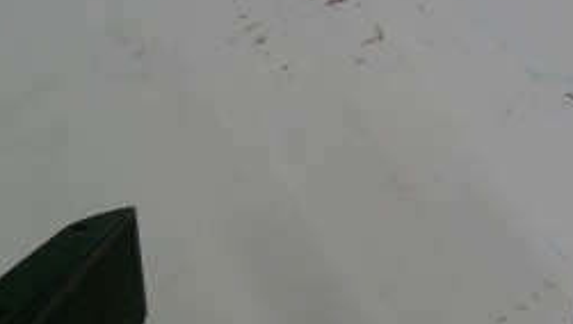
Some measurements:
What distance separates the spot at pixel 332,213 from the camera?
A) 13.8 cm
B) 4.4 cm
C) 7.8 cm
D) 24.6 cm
D) 24.6 cm
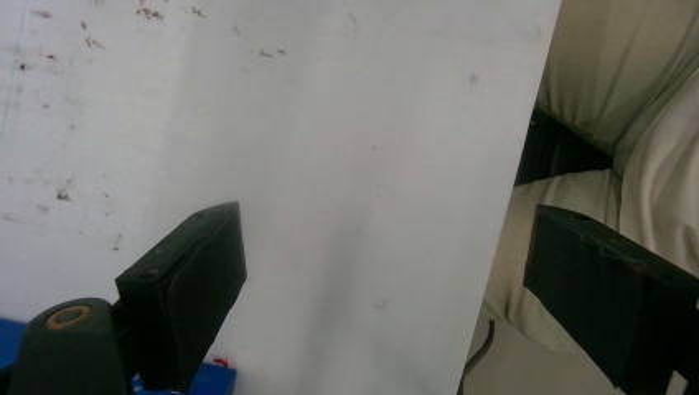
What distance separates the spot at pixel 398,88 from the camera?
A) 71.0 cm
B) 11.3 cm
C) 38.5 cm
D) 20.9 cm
D) 20.9 cm
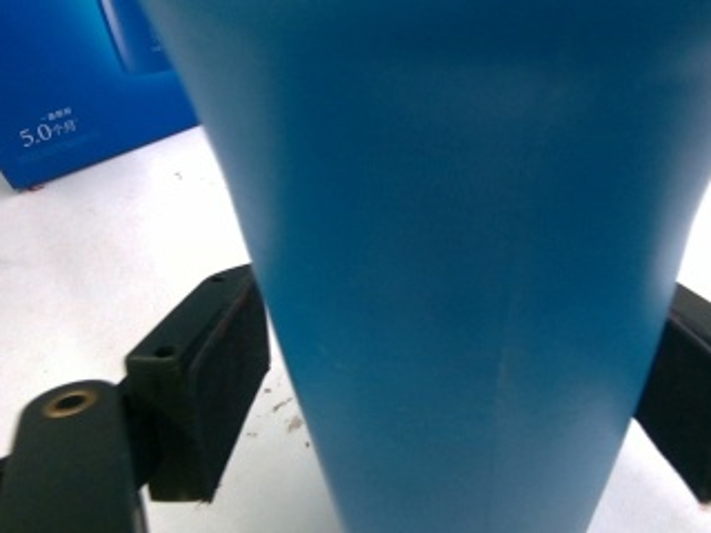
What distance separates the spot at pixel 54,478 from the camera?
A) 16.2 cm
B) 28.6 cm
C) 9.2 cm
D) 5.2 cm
D) 5.2 cm
